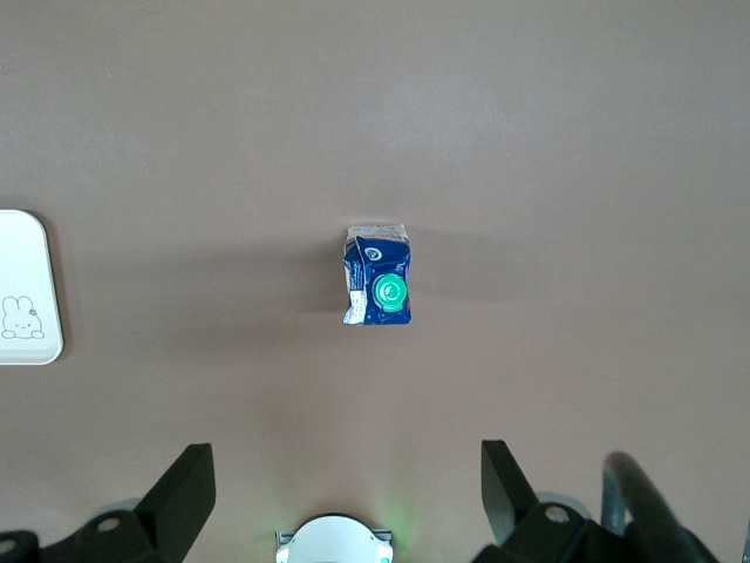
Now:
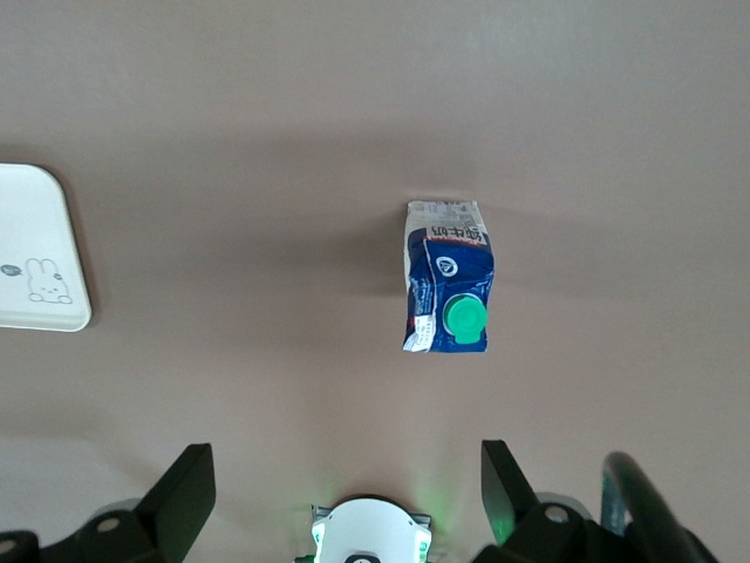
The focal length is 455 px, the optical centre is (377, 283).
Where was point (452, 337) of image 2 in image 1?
[381, 308]
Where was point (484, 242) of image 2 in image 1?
[404, 240]
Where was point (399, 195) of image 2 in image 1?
[339, 222]
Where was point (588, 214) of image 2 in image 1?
[493, 229]
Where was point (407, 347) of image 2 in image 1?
[346, 320]
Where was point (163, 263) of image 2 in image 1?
[135, 293]
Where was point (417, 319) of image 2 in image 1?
[352, 293]
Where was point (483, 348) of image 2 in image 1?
[407, 320]
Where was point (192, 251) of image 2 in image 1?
[162, 281]
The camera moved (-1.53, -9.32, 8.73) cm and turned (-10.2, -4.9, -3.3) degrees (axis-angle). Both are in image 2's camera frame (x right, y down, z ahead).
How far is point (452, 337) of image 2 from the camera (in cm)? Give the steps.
Match in image 1: (381, 308)
Lens distortion: small
Without the rotation = (381, 308) rotated by (10.2, 4.9, 3.3) degrees = (421, 228)
Parallax in y = 228 − 337 = -109 px
Pixels from centre = 228 − 283 = -55 px
Depth = (focal length × move down − pixels from centre × move ahead) / parallax = (455 × (-9.32) − (-55) × 8.73) / (-109) = (-4240.6 − (-480.15)) / (-109) = -3760.45 / (-109) = 34.5 cm
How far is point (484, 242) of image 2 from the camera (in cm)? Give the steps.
Match in image 1: (404, 240)
Lens distortion: small
Without the rotation = (404, 240) rotated by (10.2, 4.9, 3.3) degrees = (450, 158)
Parallax in y = 158 − 242 = -84 px
Pixels from centre = 158 − 283 = -125 px
Depth = (focal length × move down − pixels from centre × move ahead) / parallax = (455 × (-9.32) − (-125) × 8.73) / (-84) = (-4240.6 − (-1091.25)) / (-84) = -3149.35 / (-84) = 37.5 cm
